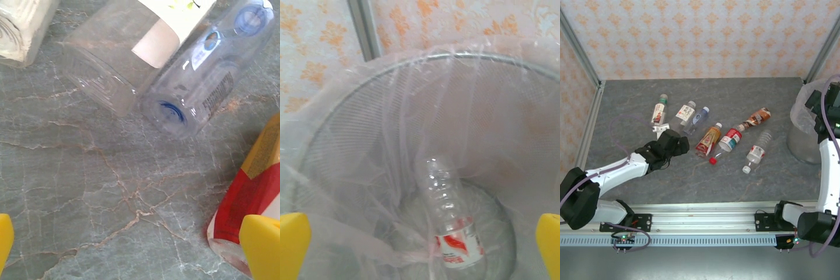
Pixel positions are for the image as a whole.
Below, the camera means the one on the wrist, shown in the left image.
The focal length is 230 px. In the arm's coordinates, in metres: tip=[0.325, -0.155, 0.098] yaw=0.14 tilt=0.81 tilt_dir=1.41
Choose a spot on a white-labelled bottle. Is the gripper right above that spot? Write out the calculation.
White-labelled bottle: pixel (132, 52)
Where the gripper would land: (93, 220)
Offset right in the picture ≈ 0.018 m
Offset up in the picture ≈ 0.118 m
Picture right, in the arm's axes = (cos(yaw), sin(yaw)) = (cos(0.14), sin(0.14)) = (0.990, 0.140)
Picture up, in the arm's axes = (-sin(yaw), cos(yaw)) = (-0.140, 0.990)
Move = offset right · picture right + offset up · picture up = 0.018 · (0.990, 0.140) + 0.118 · (-0.140, 0.990) = (0.001, 0.119) m
Target = tip + move = (0.325, -0.155) + (0.001, 0.119) = (0.326, -0.036) m
Distance to move = √(0.001² + 0.119²) = 0.119 m
Lined up (within 0.02 m)? 0.119 ≥ 0.02, so no
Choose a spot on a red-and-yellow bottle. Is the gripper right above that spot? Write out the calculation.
Red-and-yellow bottle: pixel (257, 181)
Where the gripper would land: (93, 220)
Offset right in the picture ≈ 0.119 m
Offset up in the picture ≈ 0.028 m
Picture right, in the arm's axes = (cos(yaw), sin(yaw)) = (cos(0.14), sin(0.14)) = (0.990, 0.140)
Picture up, in the arm's axes = (-sin(yaw), cos(yaw)) = (-0.140, 0.990)
Move = offset right · picture right + offset up · picture up = 0.119 · (0.990, 0.140) + 0.028 · (-0.140, 0.990) = (0.114, 0.044) m
Target = tip + move = (0.325, -0.155) + (0.114, 0.044) = (0.439, -0.111) m
Distance to move = √(0.114² + 0.044²) = 0.122 m
Lined up (within 0.02 m)? 0.122 ≥ 0.02, so no
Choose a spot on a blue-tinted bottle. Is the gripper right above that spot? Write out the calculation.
Blue-tinted bottle: pixel (208, 70)
Where the gripper would land: (93, 220)
Offset right in the picture ≈ 0.079 m
Offset up in the picture ≈ 0.112 m
Picture right, in the arm's axes = (cos(yaw), sin(yaw)) = (cos(0.14), sin(0.14)) = (0.990, 0.140)
Picture up, in the arm's axes = (-sin(yaw), cos(yaw)) = (-0.140, 0.990)
Move = offset right · picture right + offset up · picture up = 0.079 · (0.990, 0.140) + 0.112 · (-0.140, 0.990) = (0.063, 0.122) m
Target = tip + move = (0.325, -0.155) + (0.063, 0.122) = (0.388, -0.033) m
Distance to move = √(0.063² + 0.122²) = 0.137 m
Lined up (within 0.02 m)? 0.137 ≥ 0.02, so no
